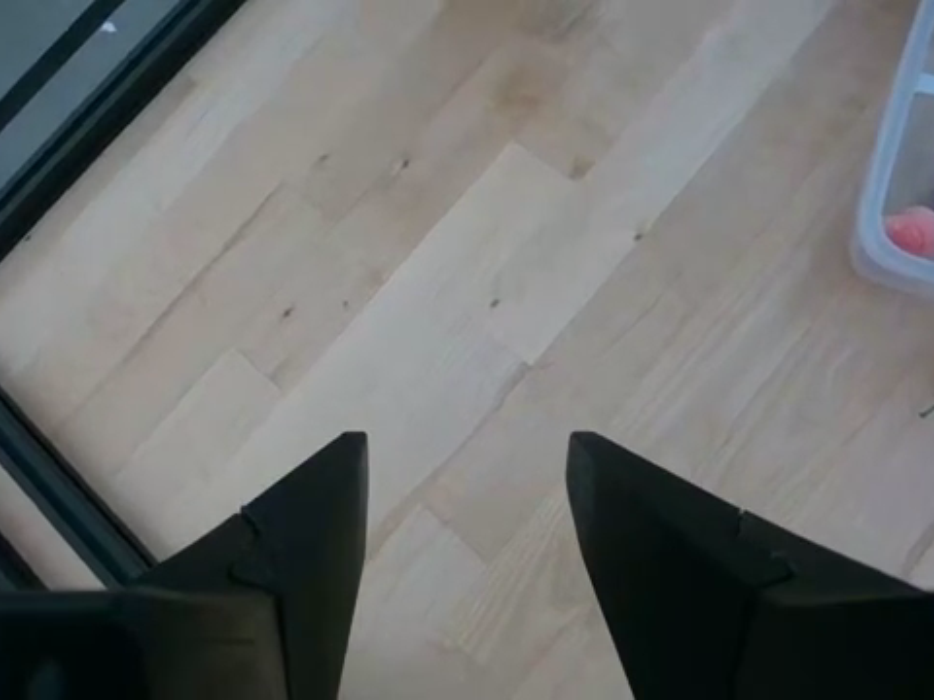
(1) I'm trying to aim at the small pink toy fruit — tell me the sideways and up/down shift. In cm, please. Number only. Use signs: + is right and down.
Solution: (22.2, -1.2)
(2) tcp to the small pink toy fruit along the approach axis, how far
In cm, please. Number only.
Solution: 19.9
